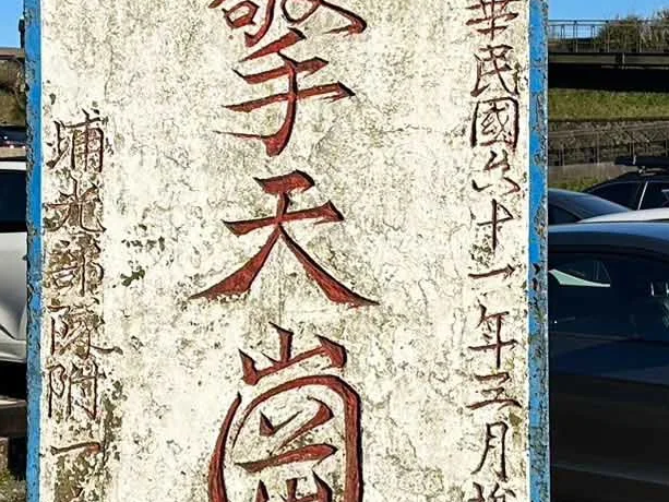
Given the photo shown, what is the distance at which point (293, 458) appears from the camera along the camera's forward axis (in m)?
4.06

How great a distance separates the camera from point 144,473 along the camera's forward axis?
4.10 metres

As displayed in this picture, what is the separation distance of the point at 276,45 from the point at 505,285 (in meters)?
0.84

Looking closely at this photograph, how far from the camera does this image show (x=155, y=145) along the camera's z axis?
13.5 feet

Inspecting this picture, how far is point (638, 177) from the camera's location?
18.8 metres

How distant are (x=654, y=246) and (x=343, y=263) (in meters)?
3.22

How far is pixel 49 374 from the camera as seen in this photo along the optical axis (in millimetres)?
4103

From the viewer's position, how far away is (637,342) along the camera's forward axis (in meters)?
6.70

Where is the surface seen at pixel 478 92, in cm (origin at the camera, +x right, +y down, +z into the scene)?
(36, -40, 401)

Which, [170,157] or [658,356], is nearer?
[170,157]

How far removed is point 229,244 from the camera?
4.08 m

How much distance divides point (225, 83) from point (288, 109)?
177 millimetres

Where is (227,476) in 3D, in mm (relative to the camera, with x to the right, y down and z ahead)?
(-270, 568, 4075)

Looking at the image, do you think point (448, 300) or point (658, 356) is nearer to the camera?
point (448, 300)

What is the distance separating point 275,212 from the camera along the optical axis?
4072 mm

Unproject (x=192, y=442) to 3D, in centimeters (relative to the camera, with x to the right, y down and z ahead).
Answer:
(-36, 48, 409)

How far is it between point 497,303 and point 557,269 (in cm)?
332

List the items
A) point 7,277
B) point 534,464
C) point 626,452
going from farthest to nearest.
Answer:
point 7,277 → point 626,452 → point 534,464

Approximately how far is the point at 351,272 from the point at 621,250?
10.6 feet

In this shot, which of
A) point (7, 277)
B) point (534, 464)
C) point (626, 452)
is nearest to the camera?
point (534, 464)

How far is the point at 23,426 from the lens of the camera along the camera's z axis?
31.7 ft

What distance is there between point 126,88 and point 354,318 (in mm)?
828
